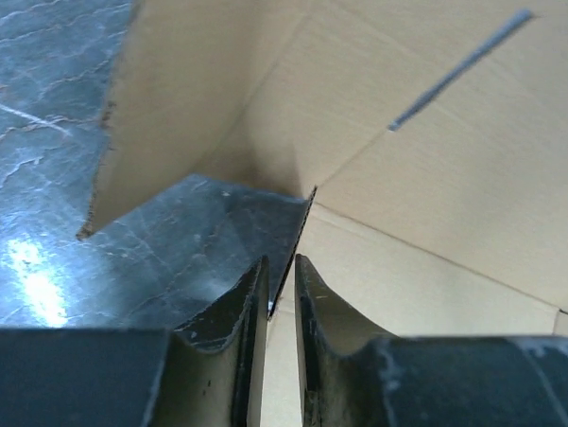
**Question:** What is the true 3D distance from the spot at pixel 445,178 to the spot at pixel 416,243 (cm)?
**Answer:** 7

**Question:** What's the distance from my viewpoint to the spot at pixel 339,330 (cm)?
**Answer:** 8

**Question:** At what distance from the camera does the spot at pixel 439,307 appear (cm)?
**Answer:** 24

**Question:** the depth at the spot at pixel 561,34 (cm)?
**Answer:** 11

